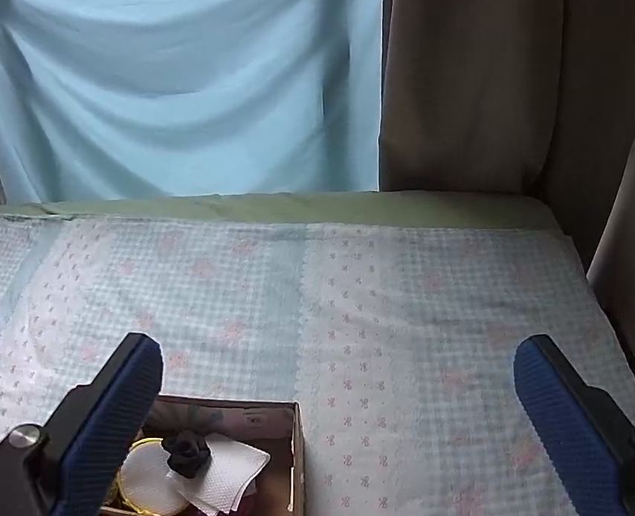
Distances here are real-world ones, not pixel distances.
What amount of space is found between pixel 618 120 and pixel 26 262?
1353 mm

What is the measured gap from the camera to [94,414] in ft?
0.29

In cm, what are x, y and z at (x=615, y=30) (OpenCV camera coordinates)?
(58.5, -43.4, 66.9)

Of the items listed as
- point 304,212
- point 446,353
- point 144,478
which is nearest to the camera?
point 144,478

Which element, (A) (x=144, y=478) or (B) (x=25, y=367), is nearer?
(A) (x=144, y=478)

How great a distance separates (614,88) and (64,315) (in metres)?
1.20

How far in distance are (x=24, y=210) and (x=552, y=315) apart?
1257 millimetres

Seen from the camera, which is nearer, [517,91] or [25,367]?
[25,367]

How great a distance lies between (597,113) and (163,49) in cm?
103.1

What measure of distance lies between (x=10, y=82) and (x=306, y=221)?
39.66 inches

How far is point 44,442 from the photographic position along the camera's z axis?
0.08 meters

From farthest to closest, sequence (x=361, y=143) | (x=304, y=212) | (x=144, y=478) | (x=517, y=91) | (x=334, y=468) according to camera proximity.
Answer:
1. (x=361, y=143)
2. (x=304, y=212)
3. (x=517, y=91)
4. (x=334, y=468)
5. (x=144, y=478)

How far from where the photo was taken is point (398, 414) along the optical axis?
0.63m

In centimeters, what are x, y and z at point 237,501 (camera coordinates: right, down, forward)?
(-9.5, 28.9, 47.8)

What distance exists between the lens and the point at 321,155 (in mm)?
1217

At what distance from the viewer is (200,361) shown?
71.5cm

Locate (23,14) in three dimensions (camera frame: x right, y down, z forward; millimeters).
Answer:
(-824, -642, 928)

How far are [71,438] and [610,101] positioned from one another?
3.322 feet

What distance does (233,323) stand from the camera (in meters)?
0.77

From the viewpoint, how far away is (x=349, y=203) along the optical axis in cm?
98.5

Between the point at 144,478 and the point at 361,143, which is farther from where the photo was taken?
the point at 361,143

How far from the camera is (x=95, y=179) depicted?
129.3cm

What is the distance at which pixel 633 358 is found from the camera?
32.22 inches
